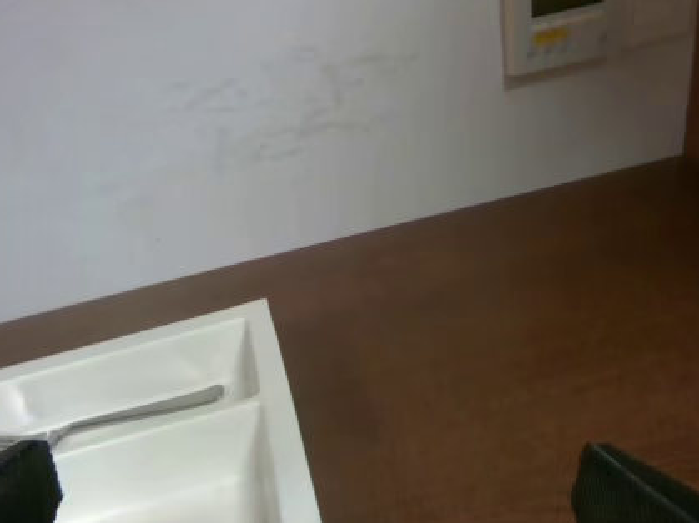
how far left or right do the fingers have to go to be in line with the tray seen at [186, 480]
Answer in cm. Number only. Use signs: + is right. -7.7
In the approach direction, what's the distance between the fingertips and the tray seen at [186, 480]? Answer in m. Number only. 0.177
